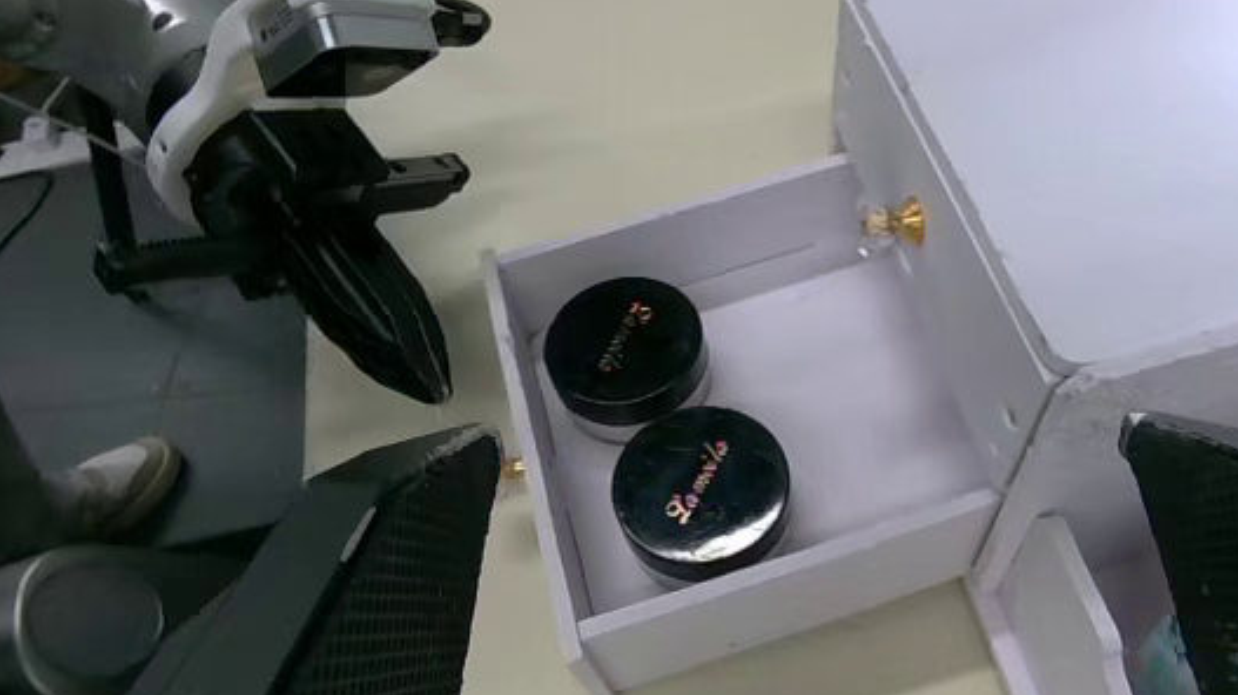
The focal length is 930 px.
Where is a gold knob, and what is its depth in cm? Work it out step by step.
Position in the image: (900, 224)
Edges: (863, 221), (924, 221)
Size in pixels = 924 - 863 = 61 px
Physical size: about 1.7 cm
Distance = focal length * physical size / size in pixels = 930 * 1.7 / 61 = 25.9 cm
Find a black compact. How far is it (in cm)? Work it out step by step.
Position in the image: (703, 477)
Edges: (618, 520), (787, 464)
Size in pixels = sqrt((787 - 618)^2 + (520 - 464)^2) = 178 px
Physical size: about 5.2 cm
Distance = focal length * physical size / size in pixels = 930 * 5.2 / 178 = 27.2 cm
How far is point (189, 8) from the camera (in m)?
0.304
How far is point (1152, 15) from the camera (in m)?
0.269
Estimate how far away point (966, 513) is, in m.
0.249
